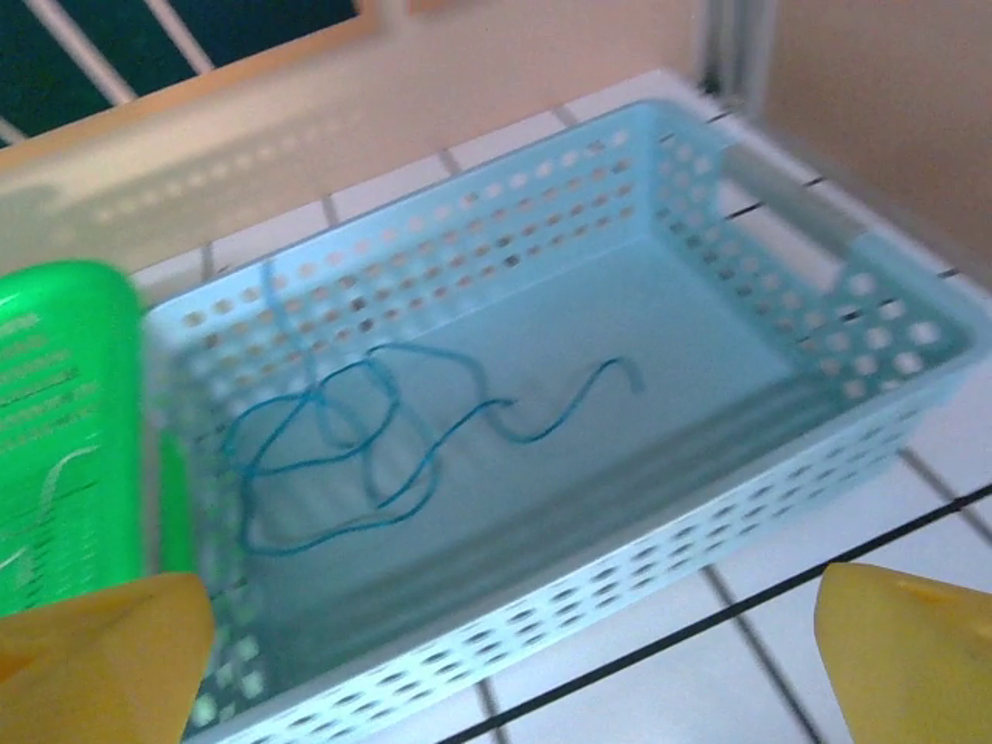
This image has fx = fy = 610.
Query: How long is a straight line from the fingertips to the teal basket near (586, 248)? Answer in millimetres. A rough figure will do.
Result: 294
Query: What side-to-side motion aligns the claw with the green basket near (70, 434)? Answer in millimetres. A rough figure will do. Use signs: + is right.
Result: -248
Query: Estimate how much forward motion is left before the fingertips draw even with the green basket near (70, 434). Answer in millimetres. A rough figure will do.
Result: 229
